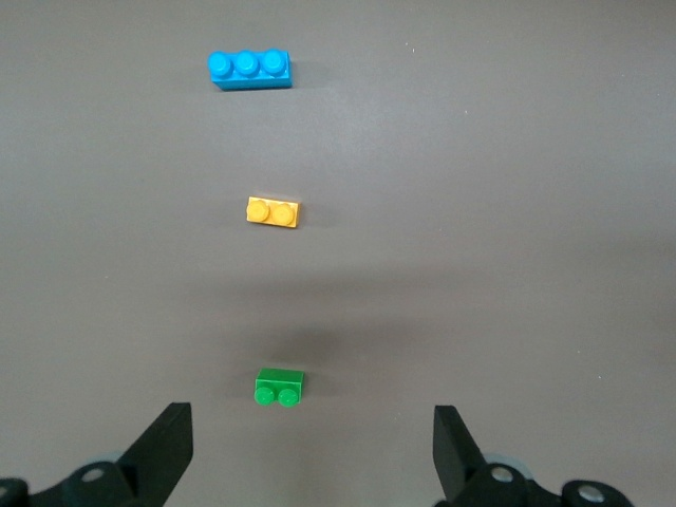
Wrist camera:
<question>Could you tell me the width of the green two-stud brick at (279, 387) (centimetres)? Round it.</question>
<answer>It's about 4 cm across.</answer>
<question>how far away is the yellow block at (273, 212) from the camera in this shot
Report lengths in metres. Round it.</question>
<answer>The yellow block at (273, 212) sits about 0.52 m away.</answer>
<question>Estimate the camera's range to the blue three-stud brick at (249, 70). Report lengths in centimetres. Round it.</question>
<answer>It's about 48 cm away.</answer>
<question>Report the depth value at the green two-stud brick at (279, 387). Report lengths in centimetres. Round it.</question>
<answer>It's about 55 cm away.</answer>
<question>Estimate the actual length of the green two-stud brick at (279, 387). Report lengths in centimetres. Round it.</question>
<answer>It measures roughly 7 cm.</answer>
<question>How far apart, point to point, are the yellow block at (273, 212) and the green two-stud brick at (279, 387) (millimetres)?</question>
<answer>About 234 mm apart.</answer>
